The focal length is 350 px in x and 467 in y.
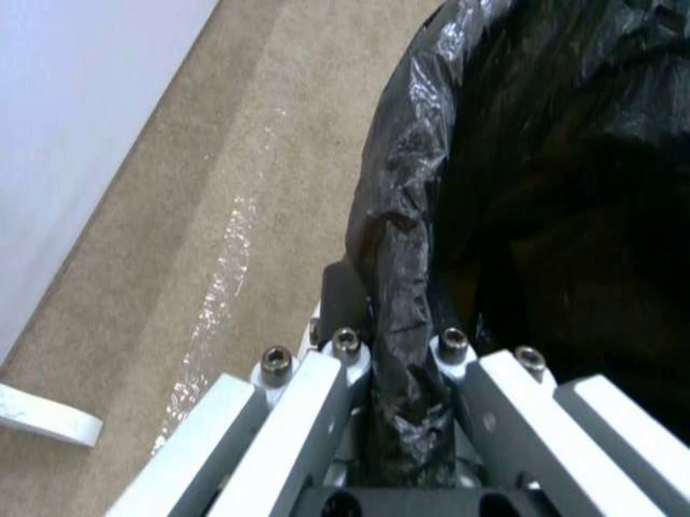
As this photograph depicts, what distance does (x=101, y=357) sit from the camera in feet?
1.626

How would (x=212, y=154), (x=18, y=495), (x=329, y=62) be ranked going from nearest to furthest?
(x=18, y=495), (x=212, y=154), (x=329, y=62)

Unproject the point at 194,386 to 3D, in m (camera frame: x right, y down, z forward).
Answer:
(-0.217, 0.139, 0.503)

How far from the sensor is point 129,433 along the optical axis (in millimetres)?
465

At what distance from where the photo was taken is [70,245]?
0.530 metres

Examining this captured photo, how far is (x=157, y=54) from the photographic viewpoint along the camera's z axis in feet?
2.134

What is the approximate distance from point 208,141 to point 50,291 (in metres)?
0.320

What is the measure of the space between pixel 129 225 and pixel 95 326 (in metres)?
0.139

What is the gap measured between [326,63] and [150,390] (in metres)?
0.657

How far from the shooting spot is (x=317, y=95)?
802mm

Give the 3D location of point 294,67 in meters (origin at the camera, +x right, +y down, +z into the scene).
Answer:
(-0.120, -0.336, 0.827)

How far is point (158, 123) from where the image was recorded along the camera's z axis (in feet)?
2.247

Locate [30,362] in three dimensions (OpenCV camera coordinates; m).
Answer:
(-0.432, 0.108, 0.478)

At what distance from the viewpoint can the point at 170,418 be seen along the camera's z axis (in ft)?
1.580

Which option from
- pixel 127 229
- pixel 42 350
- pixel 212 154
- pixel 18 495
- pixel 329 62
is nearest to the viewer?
pixel 18 495

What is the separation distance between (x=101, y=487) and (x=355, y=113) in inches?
26.67

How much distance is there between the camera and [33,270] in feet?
1.548

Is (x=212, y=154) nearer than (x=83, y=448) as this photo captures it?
No

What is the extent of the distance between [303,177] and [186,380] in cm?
35.0

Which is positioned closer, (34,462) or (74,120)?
(34,462)

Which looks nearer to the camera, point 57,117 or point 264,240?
point 57,117

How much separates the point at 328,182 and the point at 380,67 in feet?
1.089

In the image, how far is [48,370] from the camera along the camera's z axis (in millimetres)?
478
